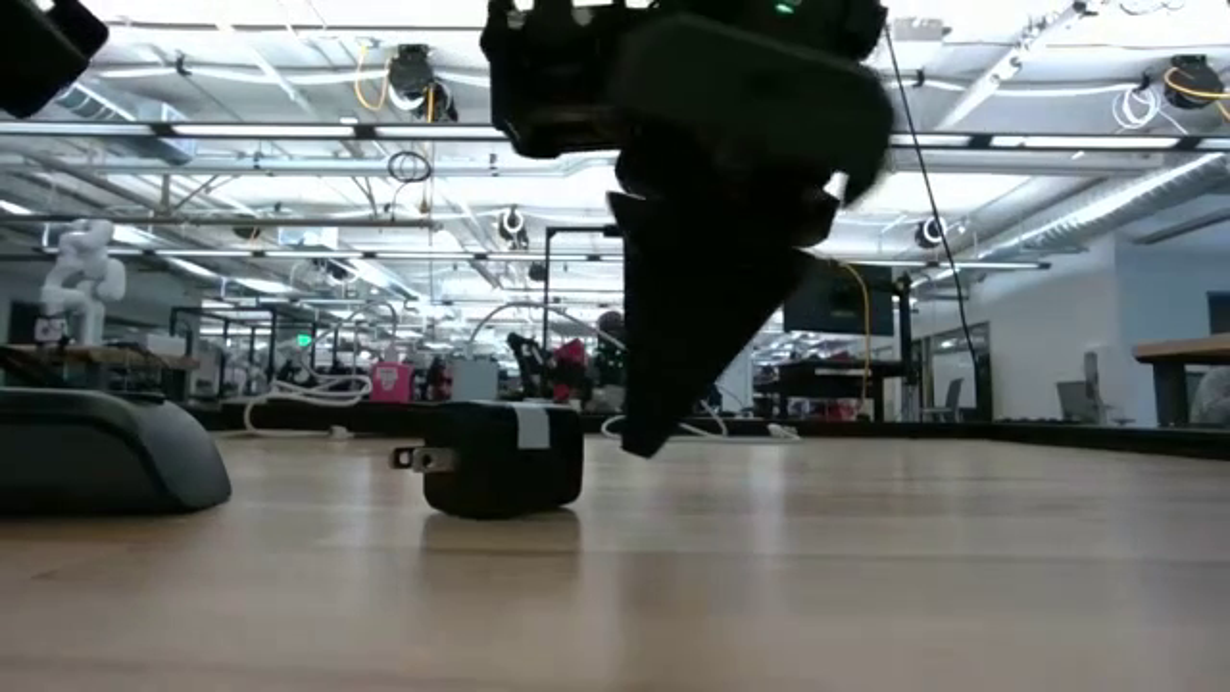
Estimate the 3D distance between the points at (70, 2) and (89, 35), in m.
0.02
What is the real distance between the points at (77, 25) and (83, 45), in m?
0.009
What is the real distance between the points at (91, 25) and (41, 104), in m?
0.04
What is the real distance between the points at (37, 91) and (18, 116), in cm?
1.4
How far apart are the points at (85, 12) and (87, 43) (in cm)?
1.4
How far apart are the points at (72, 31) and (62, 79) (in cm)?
2.2
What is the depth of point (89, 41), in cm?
27.9
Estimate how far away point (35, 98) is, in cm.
27.4
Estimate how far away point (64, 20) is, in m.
0.28
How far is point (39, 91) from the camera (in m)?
0.27
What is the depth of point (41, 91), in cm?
27.4
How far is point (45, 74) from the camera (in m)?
0.27
